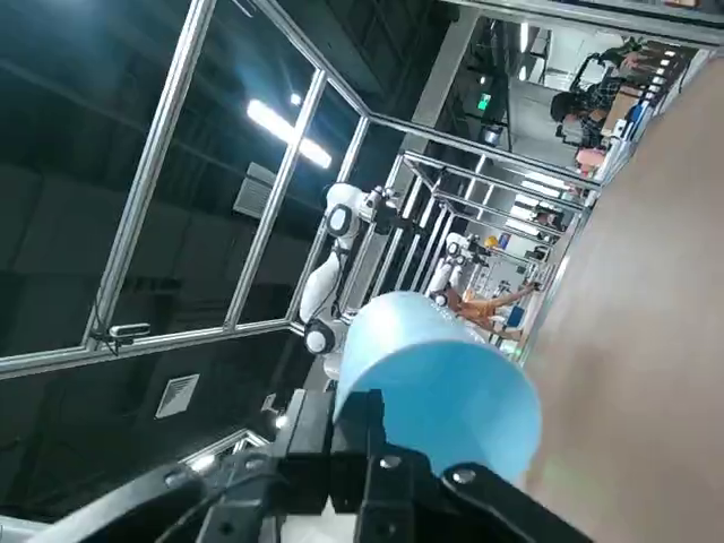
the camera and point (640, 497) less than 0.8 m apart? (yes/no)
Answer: Yes
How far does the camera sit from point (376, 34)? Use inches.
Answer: Roughly 194.8 in
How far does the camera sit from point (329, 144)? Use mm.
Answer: Roughly 5045 mm
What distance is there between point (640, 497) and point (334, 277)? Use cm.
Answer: Roughly 118.8 cm
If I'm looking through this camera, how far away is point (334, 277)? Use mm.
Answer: Roughly 1474 mm
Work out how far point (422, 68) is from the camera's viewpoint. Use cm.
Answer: Roughly 615.9 cm
